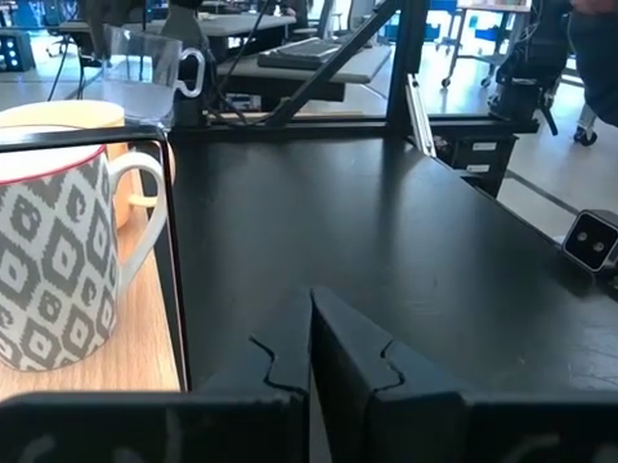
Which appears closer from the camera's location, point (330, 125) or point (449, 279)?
point (449, 279)

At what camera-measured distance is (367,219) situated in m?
0.466

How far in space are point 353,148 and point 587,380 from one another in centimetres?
47.1

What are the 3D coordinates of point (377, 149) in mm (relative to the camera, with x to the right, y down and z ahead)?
(107, -130, 675)

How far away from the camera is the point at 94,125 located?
0.270m

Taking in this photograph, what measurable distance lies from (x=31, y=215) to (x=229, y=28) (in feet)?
3.278

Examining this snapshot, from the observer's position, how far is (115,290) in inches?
8.43

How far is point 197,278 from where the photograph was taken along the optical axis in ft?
1.139

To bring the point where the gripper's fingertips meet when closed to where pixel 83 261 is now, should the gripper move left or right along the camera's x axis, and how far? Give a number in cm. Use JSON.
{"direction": "left", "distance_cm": 10.4}

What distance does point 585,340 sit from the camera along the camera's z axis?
12.31 inches

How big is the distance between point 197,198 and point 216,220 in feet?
0.193

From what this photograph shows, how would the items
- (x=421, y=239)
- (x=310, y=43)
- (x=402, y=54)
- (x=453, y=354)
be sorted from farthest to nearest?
(x=310, y=43) > (x=402, y=54) > (x=421, y=239) > (x=453, y=354)

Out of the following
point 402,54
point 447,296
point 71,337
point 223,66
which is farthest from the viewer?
point 223,66

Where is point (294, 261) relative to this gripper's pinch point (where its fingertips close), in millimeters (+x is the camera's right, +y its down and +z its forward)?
(-15, 7, 270)

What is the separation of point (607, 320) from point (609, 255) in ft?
0.239

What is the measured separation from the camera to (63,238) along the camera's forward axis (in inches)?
6.65

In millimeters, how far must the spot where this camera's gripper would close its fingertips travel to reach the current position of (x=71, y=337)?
149

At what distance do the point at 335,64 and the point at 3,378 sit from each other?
26.27 inches

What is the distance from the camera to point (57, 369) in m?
0.201

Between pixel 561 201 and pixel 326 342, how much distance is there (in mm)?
3089

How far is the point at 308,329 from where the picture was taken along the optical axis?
0.079 m

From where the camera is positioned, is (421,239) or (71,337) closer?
(71,337)

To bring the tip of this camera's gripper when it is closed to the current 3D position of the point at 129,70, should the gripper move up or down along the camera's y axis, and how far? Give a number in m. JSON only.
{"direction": "up", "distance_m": 0.167}

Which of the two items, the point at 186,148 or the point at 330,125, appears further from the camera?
the point at 330,125

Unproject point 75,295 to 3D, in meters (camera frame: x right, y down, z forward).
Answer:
(-0.109, 0.030, 0.185)

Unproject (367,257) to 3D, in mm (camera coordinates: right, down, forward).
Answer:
(54, 25, 396)

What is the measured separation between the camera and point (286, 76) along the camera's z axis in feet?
3.011
